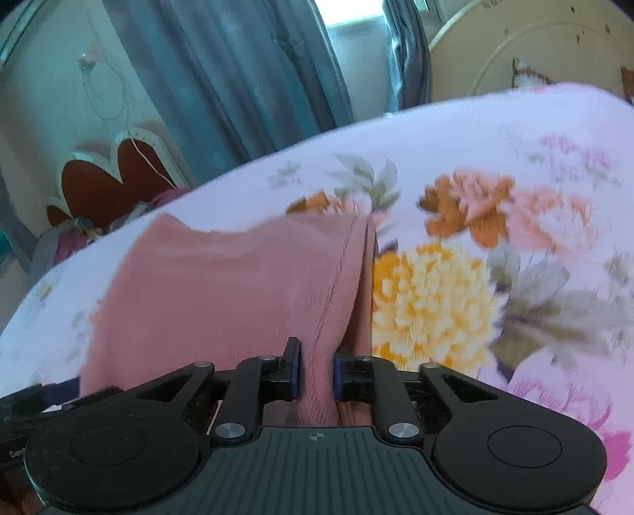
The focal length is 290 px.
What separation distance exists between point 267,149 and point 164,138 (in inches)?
23.29

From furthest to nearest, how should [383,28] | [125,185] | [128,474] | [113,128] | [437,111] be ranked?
[125,185], [113,128], [383,28], [437,111], [128,474]

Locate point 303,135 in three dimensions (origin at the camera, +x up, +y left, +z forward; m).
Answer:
(0.611, 0.063, 1.198)

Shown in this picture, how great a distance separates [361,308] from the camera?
183mm

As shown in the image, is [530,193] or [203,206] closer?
[530,193]

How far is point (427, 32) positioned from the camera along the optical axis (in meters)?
0.83

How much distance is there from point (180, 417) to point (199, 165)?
1.47 meters

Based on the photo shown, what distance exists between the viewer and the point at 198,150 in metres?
1.24

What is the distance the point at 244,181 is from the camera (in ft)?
1.41

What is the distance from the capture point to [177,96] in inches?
41.07

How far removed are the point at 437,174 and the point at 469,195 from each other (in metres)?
0.05

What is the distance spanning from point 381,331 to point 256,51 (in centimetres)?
122.4

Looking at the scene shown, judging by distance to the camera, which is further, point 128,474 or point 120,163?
point 120,163

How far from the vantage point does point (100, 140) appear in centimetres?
124.7

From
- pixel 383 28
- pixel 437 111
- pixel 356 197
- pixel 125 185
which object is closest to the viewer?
pixel 356 197

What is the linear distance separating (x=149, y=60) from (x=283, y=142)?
2.549ft

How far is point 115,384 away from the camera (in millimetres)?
153

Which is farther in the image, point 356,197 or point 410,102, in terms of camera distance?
point 410,102

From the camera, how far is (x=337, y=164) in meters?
0.36

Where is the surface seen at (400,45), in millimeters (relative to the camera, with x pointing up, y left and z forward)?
(887, -318, 856)

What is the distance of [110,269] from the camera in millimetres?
435

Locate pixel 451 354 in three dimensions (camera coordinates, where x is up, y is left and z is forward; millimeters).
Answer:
(-47, -78, 156)

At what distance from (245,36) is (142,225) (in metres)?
0.93
